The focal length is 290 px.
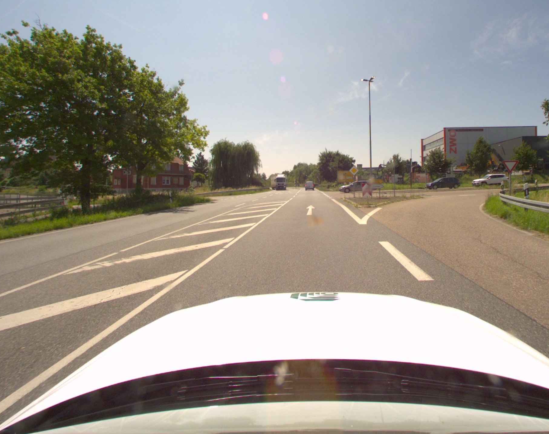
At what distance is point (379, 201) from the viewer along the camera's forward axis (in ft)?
61.0

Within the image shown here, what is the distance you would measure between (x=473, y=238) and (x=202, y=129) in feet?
87.9

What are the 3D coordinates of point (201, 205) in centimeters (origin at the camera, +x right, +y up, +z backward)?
(-557, 96, -2377)

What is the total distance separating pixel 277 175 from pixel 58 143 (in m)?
57.0

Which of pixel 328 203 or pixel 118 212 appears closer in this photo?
pixel 118 212

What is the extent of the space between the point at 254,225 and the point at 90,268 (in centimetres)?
578

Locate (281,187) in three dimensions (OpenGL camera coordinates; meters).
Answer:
(1.97, 7.18, -71.13)

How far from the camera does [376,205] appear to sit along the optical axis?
15822 mm

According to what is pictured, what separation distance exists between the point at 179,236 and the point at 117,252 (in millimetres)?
2150

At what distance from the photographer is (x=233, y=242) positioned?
8.22 m

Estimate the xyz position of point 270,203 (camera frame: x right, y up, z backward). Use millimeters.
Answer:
(-198, 1032, -22321)

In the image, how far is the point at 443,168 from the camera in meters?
48.4

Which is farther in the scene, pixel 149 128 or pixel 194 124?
pixel 194 124

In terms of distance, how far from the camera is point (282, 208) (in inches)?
697

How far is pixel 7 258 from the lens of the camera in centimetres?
778

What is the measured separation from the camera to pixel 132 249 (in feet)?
26.2

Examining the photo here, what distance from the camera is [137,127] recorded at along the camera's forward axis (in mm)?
20153

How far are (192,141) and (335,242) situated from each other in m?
26.4

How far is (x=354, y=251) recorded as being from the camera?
654 cm

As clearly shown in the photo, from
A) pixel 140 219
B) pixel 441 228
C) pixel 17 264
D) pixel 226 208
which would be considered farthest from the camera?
pixel 226 208

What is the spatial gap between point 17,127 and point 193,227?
713 inches

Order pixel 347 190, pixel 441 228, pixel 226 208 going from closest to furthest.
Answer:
pixel 441 228
pixel 226 208
pixel 347 190

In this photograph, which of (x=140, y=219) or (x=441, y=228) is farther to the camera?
(x=140, y=219)
